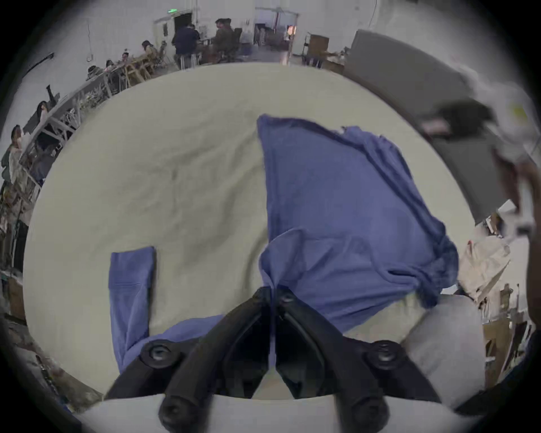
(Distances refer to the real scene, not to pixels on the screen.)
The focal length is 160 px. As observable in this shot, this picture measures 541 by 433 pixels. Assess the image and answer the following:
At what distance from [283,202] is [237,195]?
0.227 ft

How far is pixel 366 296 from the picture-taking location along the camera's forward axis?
167mm

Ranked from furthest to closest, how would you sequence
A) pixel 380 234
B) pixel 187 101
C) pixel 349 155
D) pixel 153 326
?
pixel 187 101 > pixel 349 155 > pixel 380 234 > pixel 153 326

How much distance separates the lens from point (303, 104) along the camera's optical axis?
16.25 inches

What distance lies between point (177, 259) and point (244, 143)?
0.234 meters

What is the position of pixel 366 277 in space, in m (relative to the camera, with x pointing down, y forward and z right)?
(0.081, 0.181, 0.128)

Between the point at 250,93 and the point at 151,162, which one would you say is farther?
the point at 250,93

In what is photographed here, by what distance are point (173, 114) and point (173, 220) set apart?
0.347 meters

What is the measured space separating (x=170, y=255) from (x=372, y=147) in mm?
445

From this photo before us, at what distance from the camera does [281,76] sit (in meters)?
0.579

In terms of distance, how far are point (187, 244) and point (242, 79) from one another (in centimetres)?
68.8

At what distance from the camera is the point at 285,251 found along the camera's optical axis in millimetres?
177

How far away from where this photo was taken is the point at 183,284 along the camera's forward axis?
168 millimetres

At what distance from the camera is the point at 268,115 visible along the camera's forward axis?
1.154 ft

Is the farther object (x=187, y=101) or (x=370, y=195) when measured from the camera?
(x=187, y=101)

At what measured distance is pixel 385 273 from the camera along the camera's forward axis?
7.14 inches

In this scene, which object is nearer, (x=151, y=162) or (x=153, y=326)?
(x=153, y=326)

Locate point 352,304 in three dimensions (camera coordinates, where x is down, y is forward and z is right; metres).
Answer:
(0.109, 0.163, 0.101)

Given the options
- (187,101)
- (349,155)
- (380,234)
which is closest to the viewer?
(380,234)

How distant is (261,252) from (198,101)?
18.87 inches

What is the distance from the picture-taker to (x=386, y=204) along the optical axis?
0.237m

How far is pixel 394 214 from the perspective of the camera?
0.752 ft

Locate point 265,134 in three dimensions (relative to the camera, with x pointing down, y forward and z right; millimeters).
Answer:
(-171, 304, -11)
